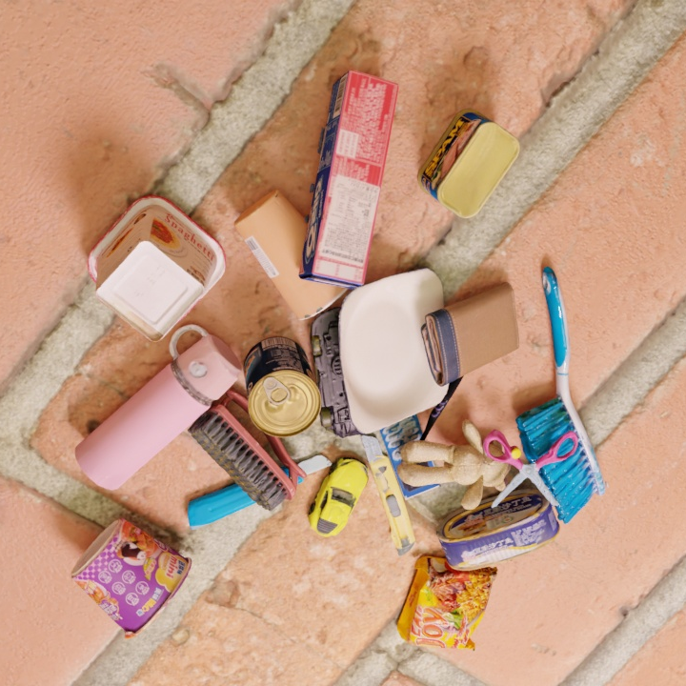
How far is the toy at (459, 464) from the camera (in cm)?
103.0
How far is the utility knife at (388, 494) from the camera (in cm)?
107.9
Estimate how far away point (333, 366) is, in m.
0.969
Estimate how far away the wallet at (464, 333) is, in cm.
98.8
